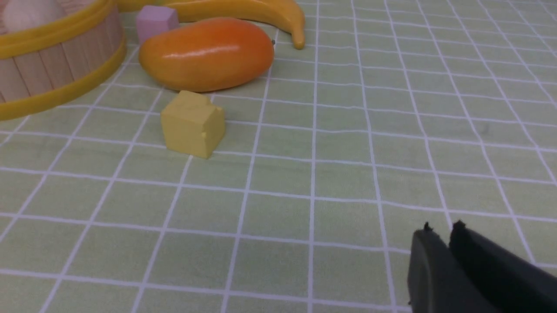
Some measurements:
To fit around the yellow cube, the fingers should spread 2.1 inches.
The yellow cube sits 11.4 inches from the camera.
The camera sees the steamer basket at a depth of 12.3 inches.
